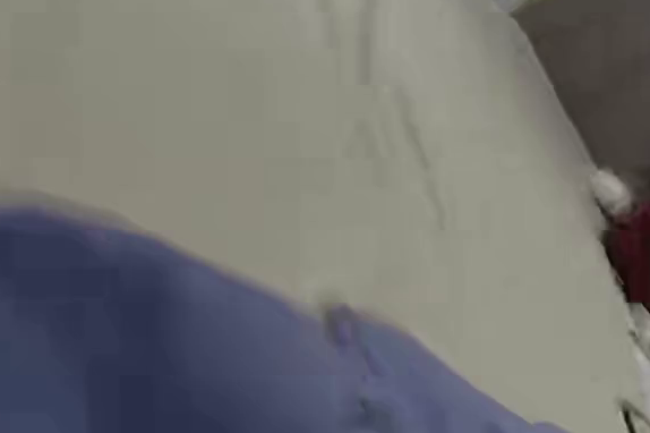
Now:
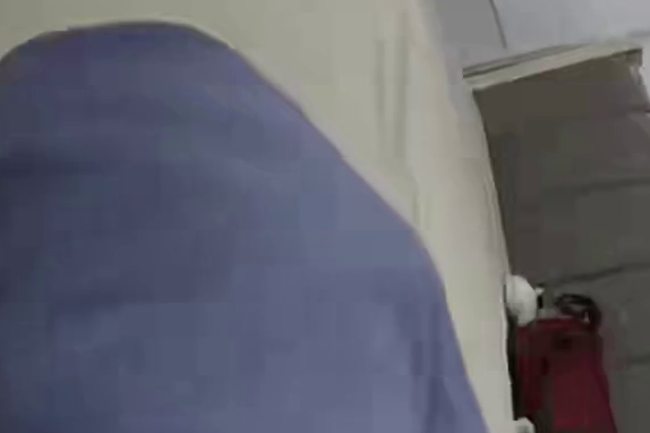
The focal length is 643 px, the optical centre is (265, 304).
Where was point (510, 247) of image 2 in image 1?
[589, 145]
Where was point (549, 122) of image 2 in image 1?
[595, 14]
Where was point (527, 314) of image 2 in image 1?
[620, 204]
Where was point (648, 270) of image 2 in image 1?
out of view
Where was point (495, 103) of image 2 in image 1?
[537, 15]
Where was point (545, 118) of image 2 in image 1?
[589, 12]
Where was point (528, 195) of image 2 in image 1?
[591, 91]
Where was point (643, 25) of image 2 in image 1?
out of view
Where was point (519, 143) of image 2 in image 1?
[567, 44]
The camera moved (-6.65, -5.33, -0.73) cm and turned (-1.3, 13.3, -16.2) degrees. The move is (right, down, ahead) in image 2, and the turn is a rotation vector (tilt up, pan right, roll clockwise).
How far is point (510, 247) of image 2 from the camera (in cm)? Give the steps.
Match in image 1: (589, 145)
Lens distortion: too large to triangulate
Depth: about 105.6 cm
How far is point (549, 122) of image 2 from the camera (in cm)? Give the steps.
Match in image 1: (595, 14)
Lens distortion: too large to triangulate
Depth: about 111.7 cm
